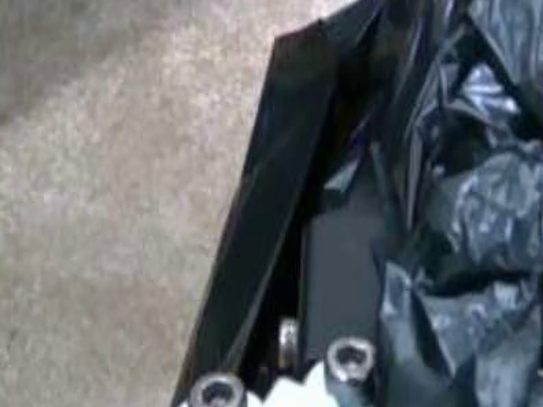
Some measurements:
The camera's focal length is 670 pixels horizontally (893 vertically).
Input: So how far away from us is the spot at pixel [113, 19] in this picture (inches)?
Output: 22.9
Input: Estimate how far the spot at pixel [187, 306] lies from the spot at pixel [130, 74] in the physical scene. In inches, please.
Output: 6.6
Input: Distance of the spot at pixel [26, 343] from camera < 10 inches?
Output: No
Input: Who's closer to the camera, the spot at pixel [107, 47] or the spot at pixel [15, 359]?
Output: spot at pixel [15, 359]
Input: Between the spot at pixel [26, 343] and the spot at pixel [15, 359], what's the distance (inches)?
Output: 0.4
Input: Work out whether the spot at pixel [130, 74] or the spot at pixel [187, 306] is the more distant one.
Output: spot at pixel [130, 74]
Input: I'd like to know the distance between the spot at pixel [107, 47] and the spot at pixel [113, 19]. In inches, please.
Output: 1.0
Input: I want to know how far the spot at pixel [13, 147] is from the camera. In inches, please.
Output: 19.7
